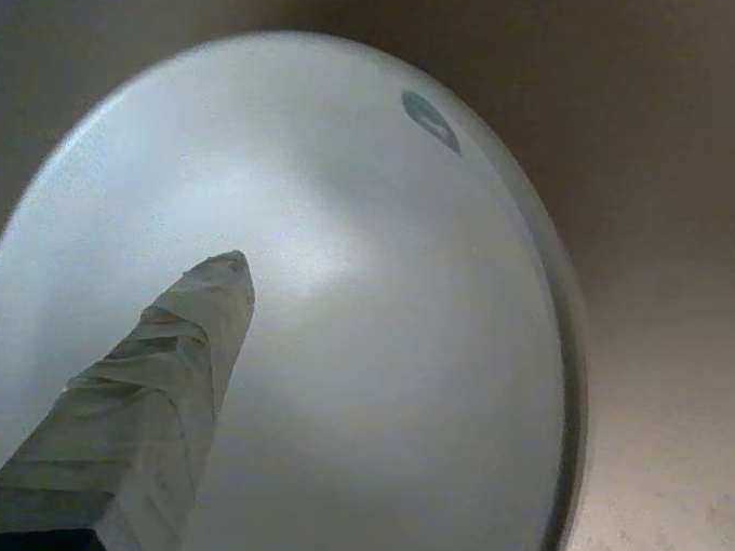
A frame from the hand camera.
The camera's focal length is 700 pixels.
Point to the dish, then give the depth in millimetres. Answer "n/a" if you can't see it. -> [269, 353], 163 mm
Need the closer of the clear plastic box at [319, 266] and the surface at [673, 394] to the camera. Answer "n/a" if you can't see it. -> n/a
